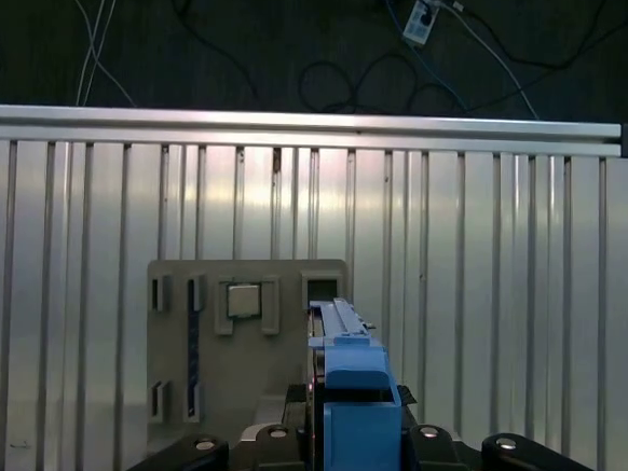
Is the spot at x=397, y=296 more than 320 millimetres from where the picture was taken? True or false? True.
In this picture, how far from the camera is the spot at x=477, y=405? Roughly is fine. 453 millimetres.
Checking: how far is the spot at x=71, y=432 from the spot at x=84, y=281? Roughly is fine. 158 millimetres.
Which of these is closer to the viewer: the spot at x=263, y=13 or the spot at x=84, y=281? The spot at x=84, y=281.
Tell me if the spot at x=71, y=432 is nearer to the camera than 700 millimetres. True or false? True.
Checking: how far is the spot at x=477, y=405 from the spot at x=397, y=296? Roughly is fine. 146 millimetres.
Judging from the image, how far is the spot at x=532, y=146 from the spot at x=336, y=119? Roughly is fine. 218 millimetres.
